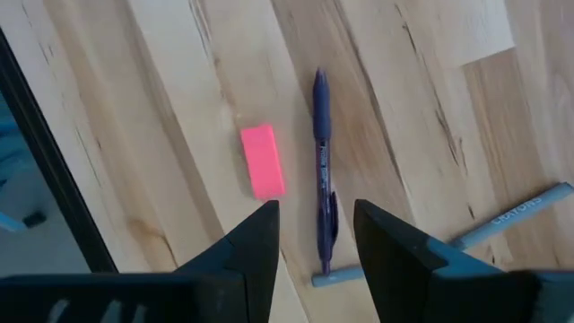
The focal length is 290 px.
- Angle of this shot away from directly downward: 12 deg
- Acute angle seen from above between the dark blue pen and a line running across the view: 87 deg
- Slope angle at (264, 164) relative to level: 2 deg
